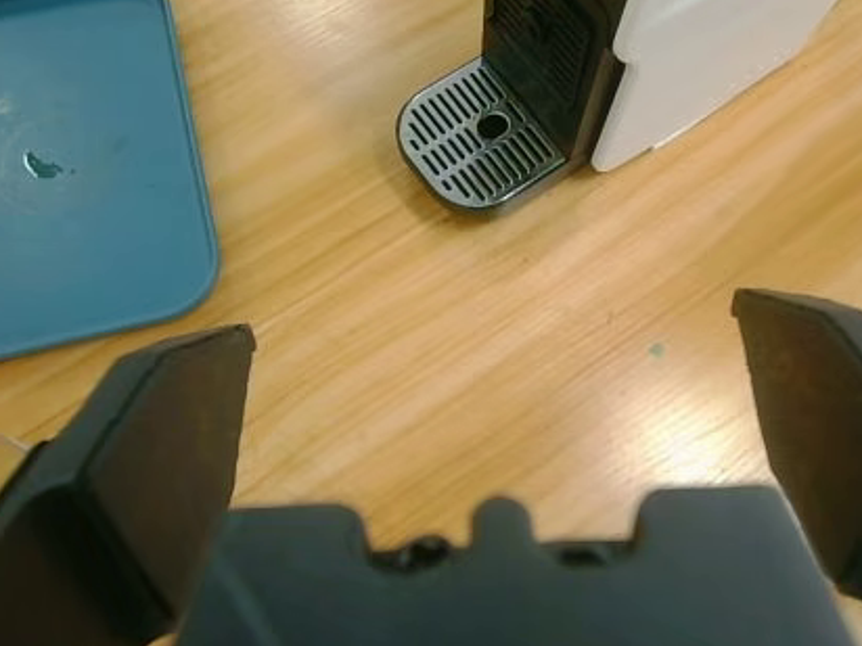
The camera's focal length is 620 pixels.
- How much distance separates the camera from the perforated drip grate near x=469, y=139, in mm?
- Roughly 353 millimetres from the viewpoint.
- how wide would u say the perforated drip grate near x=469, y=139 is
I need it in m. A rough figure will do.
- About 0.07 metres across.
